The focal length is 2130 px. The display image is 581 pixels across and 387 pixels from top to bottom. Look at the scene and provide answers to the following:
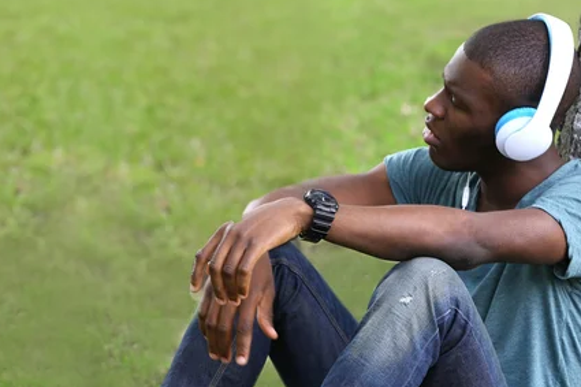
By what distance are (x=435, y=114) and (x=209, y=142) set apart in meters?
10.1

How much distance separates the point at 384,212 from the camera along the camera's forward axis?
5.35 meters

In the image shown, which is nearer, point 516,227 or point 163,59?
point 516,227

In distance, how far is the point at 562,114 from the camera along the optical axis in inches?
234

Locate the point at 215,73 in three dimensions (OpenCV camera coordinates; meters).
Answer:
(-0.64, -1.02, 18.08)

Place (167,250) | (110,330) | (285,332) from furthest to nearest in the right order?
1. (167,250)
2. (110,330)
3. (285,332)

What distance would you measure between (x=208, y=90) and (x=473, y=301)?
1190 cm

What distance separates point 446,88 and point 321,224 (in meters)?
0.87

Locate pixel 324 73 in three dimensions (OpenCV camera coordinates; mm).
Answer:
(288, -1013, 17939)

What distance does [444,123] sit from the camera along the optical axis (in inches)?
235

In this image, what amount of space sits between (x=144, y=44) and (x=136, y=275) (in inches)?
269

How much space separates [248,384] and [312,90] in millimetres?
11463

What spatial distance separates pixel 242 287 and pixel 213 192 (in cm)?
952

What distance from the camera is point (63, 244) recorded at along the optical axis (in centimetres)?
1329

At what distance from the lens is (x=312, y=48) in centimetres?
1884

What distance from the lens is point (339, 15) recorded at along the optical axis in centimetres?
1996

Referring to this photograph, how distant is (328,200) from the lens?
5344 mm

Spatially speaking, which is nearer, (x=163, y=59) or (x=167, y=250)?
(x=167, y=250)

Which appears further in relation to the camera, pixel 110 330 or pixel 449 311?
pixel 110 330

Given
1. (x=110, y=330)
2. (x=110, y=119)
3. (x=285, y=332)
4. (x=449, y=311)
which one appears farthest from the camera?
(x=110, y=119)

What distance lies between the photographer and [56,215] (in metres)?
14.2

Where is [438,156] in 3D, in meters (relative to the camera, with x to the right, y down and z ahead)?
(0.42, -0.10, 6.06)

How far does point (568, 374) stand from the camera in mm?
5653
